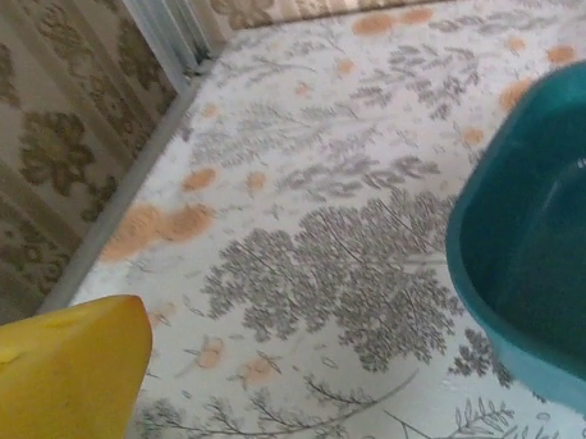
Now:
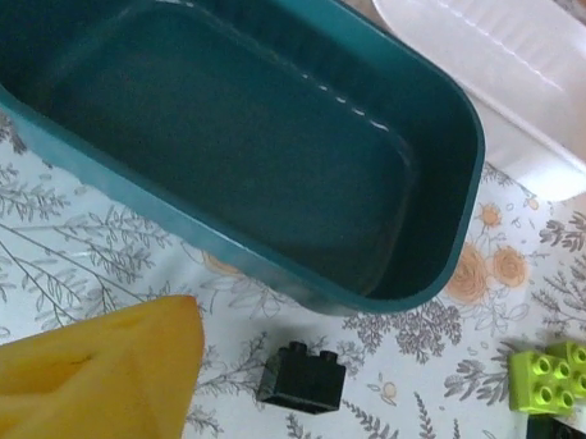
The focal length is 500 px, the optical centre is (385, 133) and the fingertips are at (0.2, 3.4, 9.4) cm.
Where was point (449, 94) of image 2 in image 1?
out of view
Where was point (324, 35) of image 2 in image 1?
out of view
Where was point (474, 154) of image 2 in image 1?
out of view
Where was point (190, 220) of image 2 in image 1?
out of view
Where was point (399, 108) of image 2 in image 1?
out of view
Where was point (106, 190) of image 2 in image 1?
out of view
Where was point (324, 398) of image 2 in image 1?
out of view
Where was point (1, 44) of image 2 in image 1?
[473, 260]
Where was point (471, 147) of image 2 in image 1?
out of view
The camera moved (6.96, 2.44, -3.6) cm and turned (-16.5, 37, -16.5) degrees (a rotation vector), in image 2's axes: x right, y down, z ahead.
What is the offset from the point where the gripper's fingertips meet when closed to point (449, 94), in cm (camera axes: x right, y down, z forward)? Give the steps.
In image 1: out of view, so can't triangulate
Depth: about 31.7 cm
Right of the camera = (x - centre x) * depth / focal length = (449 - 385) * 31.7 / 500 = 4.1 cm
Down from the camera = (y - centre y) * depth / focal length = (94 - 133) * 31.7 / 500 = -2.5 cm
Offset = (right, down, depth) - fingertips = (4.1, -2.5, 31.7) - (0.2, 3.4, 9.4) = (3.9, -5.9, 22.3) cm
If I closed now, would that point be between the fingertips? no
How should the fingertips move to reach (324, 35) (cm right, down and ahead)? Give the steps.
In image 1: out of view, so can't triangulate
Depth: about 32.0 cm
Right of the camera = (x - centre x) * depth / focal length = (324 - 385) * 32.0 / 500 = -3.9 cm
Down from the camera = (y - centre y) * depth / focal length = (35 - 133) * 32.0 / 500 = -6.3 cm
Offset = (right, down, depth) - fingertips = (-3.9, -6.3, 32.0) - (0.2, 3.4, 9.4) = (-4.1, -9.7, 22.6) cm
If I closed now, would that point be between the fingertips? no
